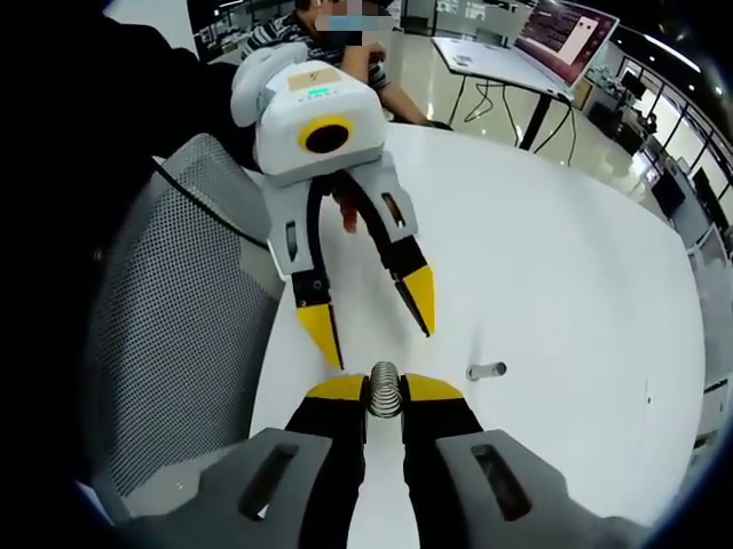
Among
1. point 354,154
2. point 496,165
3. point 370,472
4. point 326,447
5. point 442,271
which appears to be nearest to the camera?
point 326,447

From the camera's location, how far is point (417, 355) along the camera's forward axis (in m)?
0.22

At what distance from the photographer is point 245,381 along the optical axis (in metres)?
0.22

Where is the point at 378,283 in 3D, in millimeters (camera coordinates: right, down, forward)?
(3, 13, 255)

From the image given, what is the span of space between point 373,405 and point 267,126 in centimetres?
13.2

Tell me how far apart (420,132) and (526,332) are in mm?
373

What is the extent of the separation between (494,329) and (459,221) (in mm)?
142

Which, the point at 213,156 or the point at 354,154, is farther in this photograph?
the point at 213,156

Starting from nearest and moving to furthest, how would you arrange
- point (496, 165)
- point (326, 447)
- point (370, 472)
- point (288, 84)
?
point (326, 447) < point (288, 84) < point (370, 472) < point (496, 165)

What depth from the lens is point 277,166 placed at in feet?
0.37

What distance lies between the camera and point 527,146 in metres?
0.58

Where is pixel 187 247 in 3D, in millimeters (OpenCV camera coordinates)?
(-165, -21, 165)

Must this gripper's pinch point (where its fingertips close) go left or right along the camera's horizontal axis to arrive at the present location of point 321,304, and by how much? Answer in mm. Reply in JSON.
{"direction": "left", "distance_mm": 37}

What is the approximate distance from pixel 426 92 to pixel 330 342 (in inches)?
97.36

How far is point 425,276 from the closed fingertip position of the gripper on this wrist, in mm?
72

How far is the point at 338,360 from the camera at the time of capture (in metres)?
0.15

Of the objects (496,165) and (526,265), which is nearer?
(526,265)

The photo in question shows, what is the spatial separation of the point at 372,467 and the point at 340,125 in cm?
25.9

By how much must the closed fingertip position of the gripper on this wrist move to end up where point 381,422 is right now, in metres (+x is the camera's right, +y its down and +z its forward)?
(0.002, 0.077, 0.065)

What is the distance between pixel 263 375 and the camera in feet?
0.69

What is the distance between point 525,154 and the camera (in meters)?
0.37

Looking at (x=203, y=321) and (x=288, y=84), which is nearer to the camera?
(x=288, y=84)

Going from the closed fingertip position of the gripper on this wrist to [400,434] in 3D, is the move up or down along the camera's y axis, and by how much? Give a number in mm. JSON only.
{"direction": "down", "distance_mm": 87}

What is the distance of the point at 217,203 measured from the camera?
187 millimetres

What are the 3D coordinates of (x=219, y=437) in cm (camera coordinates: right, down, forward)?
(-17.0, 18.2, 17.6)

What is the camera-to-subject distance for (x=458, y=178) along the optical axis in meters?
0.33

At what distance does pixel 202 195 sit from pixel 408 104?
77.5cm
